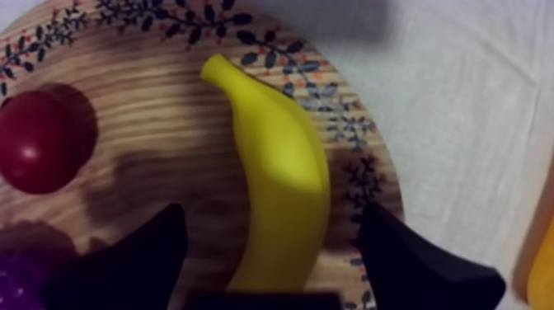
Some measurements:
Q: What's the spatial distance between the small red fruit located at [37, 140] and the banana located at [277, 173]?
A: 3.9 inches
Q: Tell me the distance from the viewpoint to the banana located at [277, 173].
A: 4.7 inches
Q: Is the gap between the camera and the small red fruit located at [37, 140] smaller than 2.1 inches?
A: no
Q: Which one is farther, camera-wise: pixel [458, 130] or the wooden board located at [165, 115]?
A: pixel [458, 130]
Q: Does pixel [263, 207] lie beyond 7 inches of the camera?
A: no
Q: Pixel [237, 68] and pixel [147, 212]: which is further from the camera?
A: pixel [147, 212]
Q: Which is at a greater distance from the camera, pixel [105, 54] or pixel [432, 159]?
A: pixel [432, 159]
